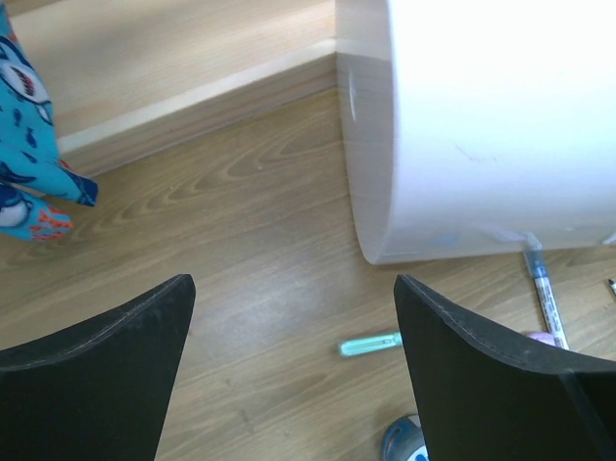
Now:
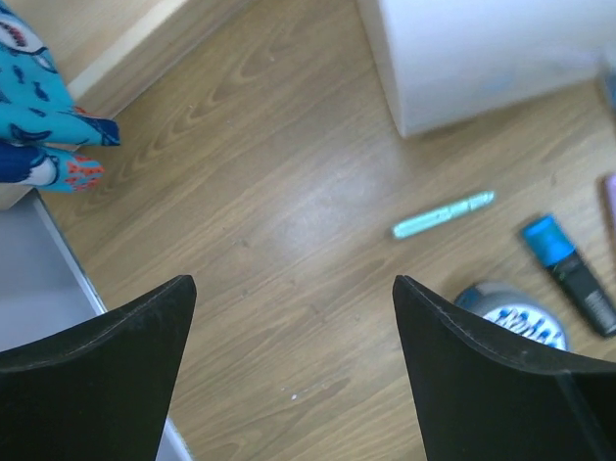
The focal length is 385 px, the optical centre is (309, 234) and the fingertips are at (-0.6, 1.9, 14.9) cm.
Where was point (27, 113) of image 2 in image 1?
[20, 155]
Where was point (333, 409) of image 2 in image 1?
out of view
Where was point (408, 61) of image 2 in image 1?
[402, 205]
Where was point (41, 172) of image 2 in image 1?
[10, 214]
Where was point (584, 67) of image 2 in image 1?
[512, 243]
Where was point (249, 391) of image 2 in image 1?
out of view
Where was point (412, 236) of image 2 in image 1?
[356, 356]
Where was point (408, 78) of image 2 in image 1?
[398, 218]
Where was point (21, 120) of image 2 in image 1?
[11, 161]
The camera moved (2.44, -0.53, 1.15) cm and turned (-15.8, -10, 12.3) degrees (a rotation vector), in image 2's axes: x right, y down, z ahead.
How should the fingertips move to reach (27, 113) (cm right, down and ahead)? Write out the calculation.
Match in image 1: (20, 155)
Lens distortion: small
Corrected for the turn = (20, 155) rotated by (15.8, 10, -12.3) degrees = (77, 108)
Shift in x = 77 − 27 = 50 px
Pixels from centre = 77 − 309 = -232 px
Depth = (focal length × move right − pixels from centre × move ahead) ÷ shift = (385 × 2.44 − (-232) × 1.15) ÷ 50 = (939.4 − (-266.8)) ÷ 50 = 1206.2 ÷ 50 = 24.1 cm
Right of the camera ≈ -17.9 cm
Down from the camera ≈ -7.8 cm
From the fingertips = (right, down, depth) − fingertips = (-17.9, -7.8, 24.1) − (-0.6, 1.9, 14.9) = (-17.3, -9.7, 9.2) cm
Between the fingers? no
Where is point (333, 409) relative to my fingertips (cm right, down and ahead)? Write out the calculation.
Match in image 1: out of view, so can't triangulate
Estimated depth ≈ 35.7 cm
Right of the camera ≈ 2.3 cm
Down from the camera ≈ 16.4 cm
From the fingertips = (right, down, depth) − fingertips = (2.3, 16.4, 35.7) − (-0.6, 1.9, 14.9) = (2.9, 14.5, 20.8) cm
Between the fingers? no
